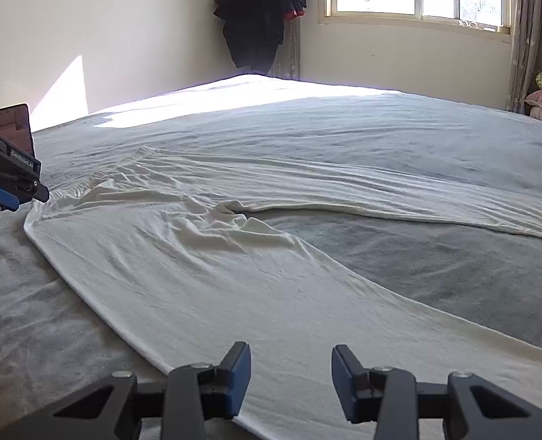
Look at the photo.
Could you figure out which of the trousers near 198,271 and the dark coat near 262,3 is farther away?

the dark coat

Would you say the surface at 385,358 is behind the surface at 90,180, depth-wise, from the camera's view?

no

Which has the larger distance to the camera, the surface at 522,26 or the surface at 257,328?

the surface at 522,26

